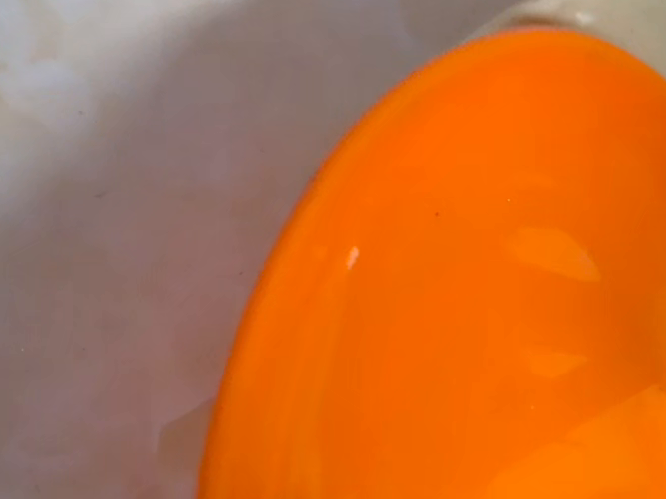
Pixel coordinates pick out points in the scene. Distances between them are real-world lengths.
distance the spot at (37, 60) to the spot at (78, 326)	4.0 cm
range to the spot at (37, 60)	10.6 cm
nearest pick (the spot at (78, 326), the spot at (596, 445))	the spot at (78, 326)
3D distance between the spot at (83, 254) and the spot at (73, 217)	0.6 cm
